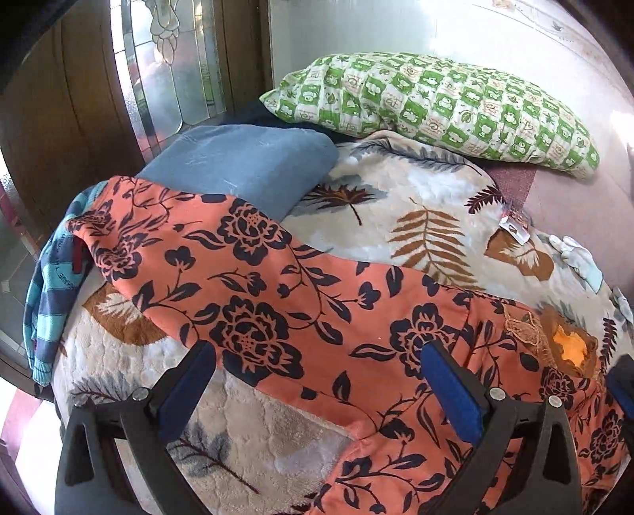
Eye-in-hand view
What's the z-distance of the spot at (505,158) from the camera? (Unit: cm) From the viewpoint of this photo, the spot at (505,158) is 29.9 centimetres away.
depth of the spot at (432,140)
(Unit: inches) The distance between the lens and the spot at (432,140) is 13.5 inches.
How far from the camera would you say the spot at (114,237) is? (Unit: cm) The spot at (114,237) has a depth from the camera of 19.3 centimetres.
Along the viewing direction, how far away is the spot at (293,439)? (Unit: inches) The camera is separated from the spot at (293,439) by 5.9 inches.
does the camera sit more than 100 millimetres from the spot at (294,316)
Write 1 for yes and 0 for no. 1
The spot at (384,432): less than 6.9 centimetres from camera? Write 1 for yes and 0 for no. 0
